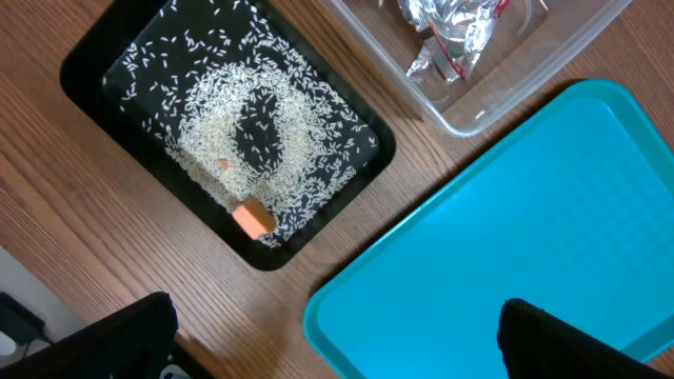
the orange cube at pixel x=254, y=219, width
(in centimeters) A rough figure will do.
-> 4 centimeters.
Depth reading at the black tray at pixel x=95, y=73?
1) 105 centimeters
2) 18 centimeters
3) 59 centimeters
4) 33 centimeters
-> 4
